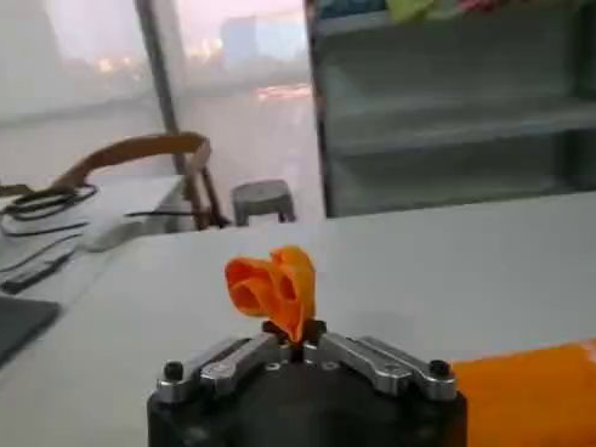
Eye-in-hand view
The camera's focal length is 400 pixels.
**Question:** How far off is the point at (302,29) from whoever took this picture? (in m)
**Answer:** 1.66 meters

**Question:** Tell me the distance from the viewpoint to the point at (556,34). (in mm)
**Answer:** 1478 millimeters

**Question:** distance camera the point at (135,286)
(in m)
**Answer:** 0.53 meters

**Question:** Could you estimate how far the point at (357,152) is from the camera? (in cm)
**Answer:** 129 centimeters

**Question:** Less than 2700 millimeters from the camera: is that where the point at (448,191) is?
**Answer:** yes

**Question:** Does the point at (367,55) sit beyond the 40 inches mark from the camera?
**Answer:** yes

